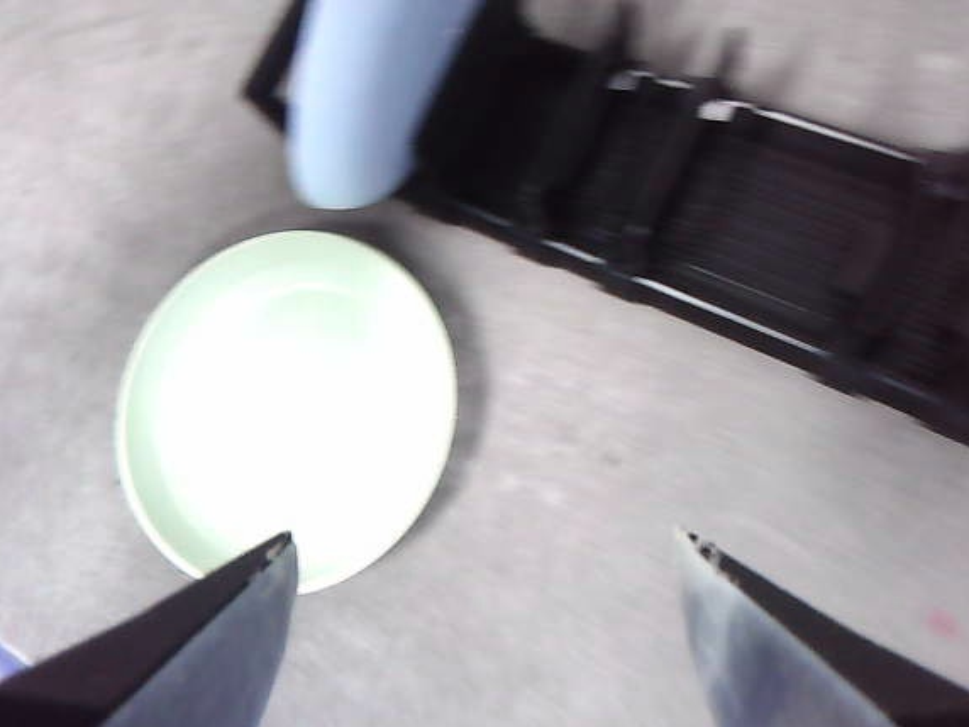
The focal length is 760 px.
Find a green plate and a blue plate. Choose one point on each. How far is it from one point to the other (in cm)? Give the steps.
Green plate: at (285, 409), depth ≈ 44.0 cm
Blue plate: at (370, 94), depth ≈ 28.6 cm
Gap in the image plane ≈ 14.1 cm
Depth gap = 44.0 - 28.6 = 15.4 cm
Total distance = √(gap in the image plane² + depth gap²) = √(14.1² + 15.4²) = 20.9 cm
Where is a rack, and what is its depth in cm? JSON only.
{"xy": [758, 222], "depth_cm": 38.3}
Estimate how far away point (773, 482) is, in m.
0.365
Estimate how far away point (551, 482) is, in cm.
39.3
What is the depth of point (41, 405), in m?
0.486
